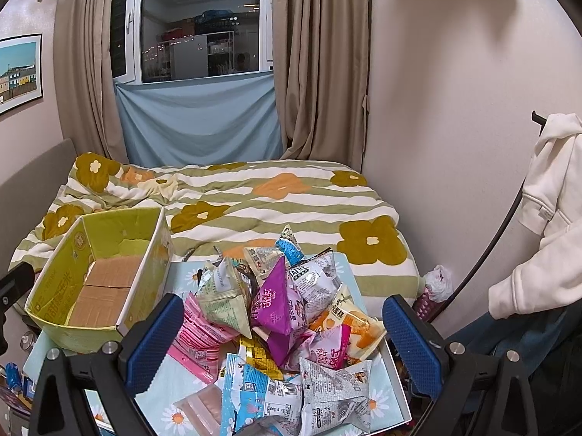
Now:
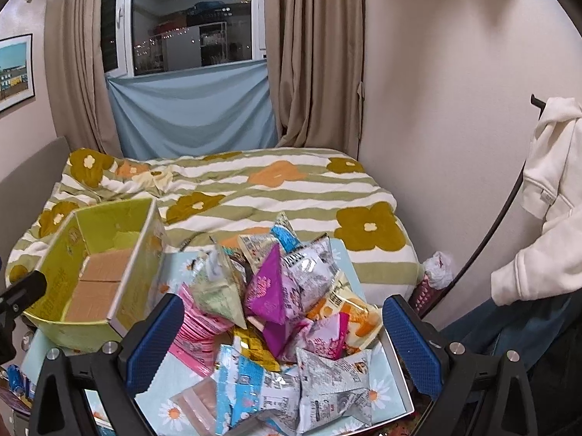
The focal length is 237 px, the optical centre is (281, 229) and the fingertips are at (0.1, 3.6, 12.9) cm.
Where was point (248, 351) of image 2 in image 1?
[252, 360]
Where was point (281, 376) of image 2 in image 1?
[284, 385]
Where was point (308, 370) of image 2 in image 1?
[311, 378]
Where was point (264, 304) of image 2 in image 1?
[269, 315]
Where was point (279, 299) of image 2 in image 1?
[285, 311]
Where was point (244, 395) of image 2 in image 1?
[248, 401]
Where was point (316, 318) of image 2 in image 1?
[319, 330]
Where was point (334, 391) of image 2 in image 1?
[335, 399]
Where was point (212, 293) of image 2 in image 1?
[219, 303]
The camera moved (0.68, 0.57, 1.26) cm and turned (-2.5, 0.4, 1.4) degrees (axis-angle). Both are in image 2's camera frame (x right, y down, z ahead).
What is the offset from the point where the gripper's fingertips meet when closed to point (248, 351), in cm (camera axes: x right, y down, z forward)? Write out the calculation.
Same point in image 1: (252, 360)
Lens distortion: too large to triangulate
Depth by eye ≈ 28.4 cm
Right of the camera ≈ -4.4 cm
Down from the camera ≈ 16.3 cm
Offset = (right, down, depth) - fingertips = (-4.4, 16.3, 28.4) - (0.1, 3.6, 12.9) = (-4.5, 12.7, 15.5) cm
If I closed now, would that point be between the fingertips? no
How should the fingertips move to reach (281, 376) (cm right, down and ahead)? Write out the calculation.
Same point in image 1: (284, 385)
Lens distortion: too large to triangulate
Depth by eye ≈ 24.4 cm
Right of the camera ≈ 0.0 cm
Down from the camera ≈ 17.6 cm
Offset = (right, down, depth) - fingertips = (0.0, 17.6, 24.4) - (0.1, 3.6, 12.9) = (-0.1, 14.0, 11.5) cm
If I closed now, would that point be between the fingertips? no
